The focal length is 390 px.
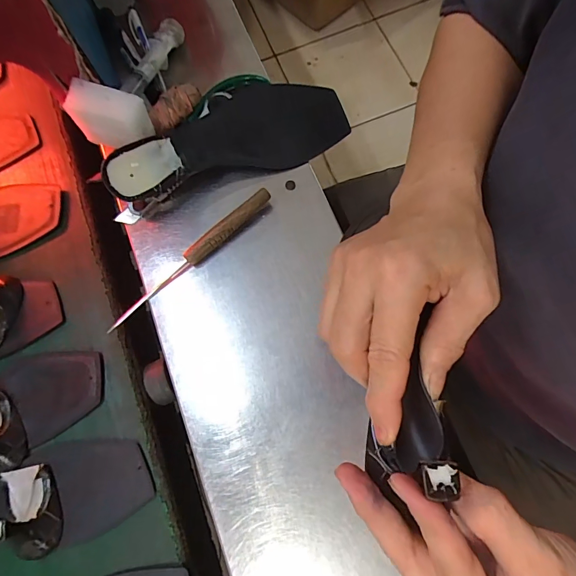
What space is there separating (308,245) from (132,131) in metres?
0.193

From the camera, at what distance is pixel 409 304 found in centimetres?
18.7

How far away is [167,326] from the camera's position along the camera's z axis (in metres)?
0.366

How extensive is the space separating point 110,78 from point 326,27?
51.42 inches

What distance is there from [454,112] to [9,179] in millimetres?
459

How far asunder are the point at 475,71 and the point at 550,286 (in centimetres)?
15.4

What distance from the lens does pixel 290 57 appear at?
1508mm

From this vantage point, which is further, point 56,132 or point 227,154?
point 56,132

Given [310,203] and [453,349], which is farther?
[310,203]

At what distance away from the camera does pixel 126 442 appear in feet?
1.165

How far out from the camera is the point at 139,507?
0.340 meters

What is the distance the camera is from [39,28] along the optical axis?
11.85 inches

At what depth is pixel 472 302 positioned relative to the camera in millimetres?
201

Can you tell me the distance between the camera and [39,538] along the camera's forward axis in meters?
0.330

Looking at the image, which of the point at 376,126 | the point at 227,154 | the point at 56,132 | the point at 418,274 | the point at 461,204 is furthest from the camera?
the point at 376,126

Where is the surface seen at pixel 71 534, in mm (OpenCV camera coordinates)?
(-185, 212, 338)

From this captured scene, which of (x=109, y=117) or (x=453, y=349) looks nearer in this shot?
(x=453, y=349)

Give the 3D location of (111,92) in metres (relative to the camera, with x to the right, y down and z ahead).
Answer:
(-0.156, -0.173, 0.347)

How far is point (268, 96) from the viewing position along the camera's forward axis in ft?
1.298

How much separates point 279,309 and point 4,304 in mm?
272

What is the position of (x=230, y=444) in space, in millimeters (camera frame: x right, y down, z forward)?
(-49, 132, 332)

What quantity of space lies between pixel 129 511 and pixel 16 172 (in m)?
0.381

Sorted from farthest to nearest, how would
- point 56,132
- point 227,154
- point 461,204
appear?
point 56,132, point 227,154, point 461,204
